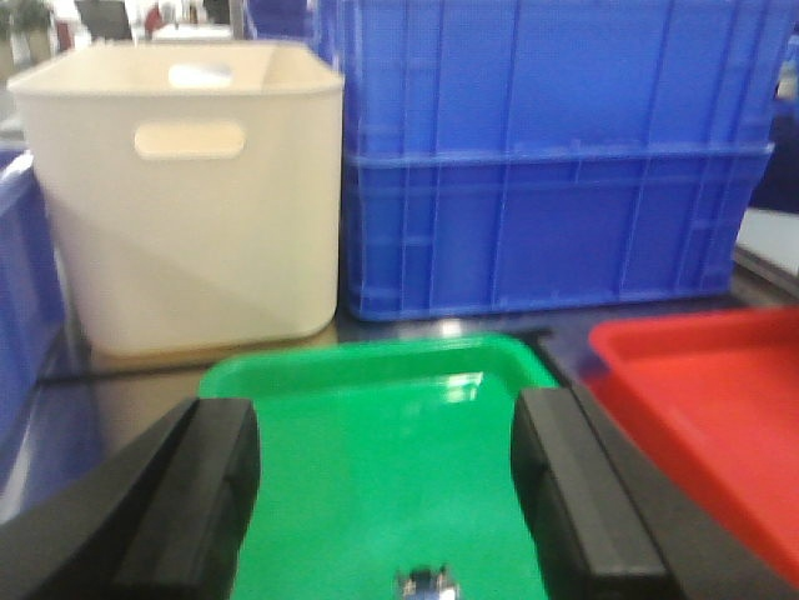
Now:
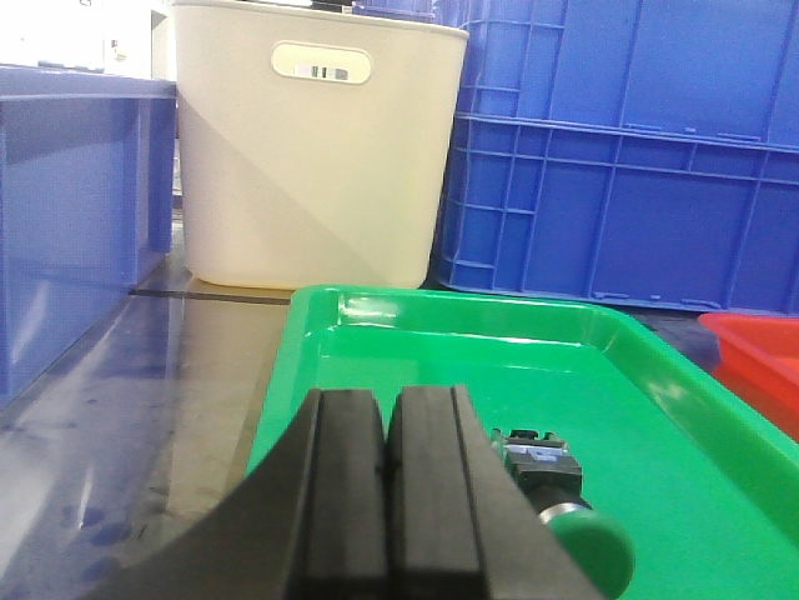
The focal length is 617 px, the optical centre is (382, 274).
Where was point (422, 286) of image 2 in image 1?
[333, 322]
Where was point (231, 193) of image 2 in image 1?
[119, 274]
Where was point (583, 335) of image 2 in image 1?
[483, 365]
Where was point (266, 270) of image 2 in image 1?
[171, 337]
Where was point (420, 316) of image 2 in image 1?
[327, 378]
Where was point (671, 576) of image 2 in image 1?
out of view
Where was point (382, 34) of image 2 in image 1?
[249, 101]
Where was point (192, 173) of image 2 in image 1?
[70, 257]
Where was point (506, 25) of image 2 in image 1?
[382, 64]
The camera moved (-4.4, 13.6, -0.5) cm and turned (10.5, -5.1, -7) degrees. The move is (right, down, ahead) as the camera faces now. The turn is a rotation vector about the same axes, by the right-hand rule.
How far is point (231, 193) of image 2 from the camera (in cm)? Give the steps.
Match in image 1: (119, 274)
Lens distortion: small
Corrected for the turn = (119, 274) rotated by (-10.5, 5.1, 7) degrees = (174, 358)
Disparity in y = 358 - 193 = 165 px
Pixels from centre = 358 - 274 = 84 px
Depth = (focal length · move down - pixels from centre · move ahead) / disparity = (617 · 13.6 - 84 · (-0.5)) / 165 = (8391.2 - (-42)) / 165 = 8433.2 / 165 = 51.1 cm
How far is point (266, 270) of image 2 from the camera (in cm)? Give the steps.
Match in image 1: (171, 337)
Lens distortion: small
Corrected for the turn = (171, 337) rotated by (-10.5, 5.1, 7) degrees = (212, 428)
Disparity in y = 428 - 270 = 158 px
Pixels from centre = 428 - 274 = 154 px
Depth = (focal length · move down - pixels from centre · move ahead) / disparity = (617 · 13.6 - 154 · (-0.5)) / 158 = (8391.2 - (-77)) / 158 = 8468.2 / 158 = 53.6 cm
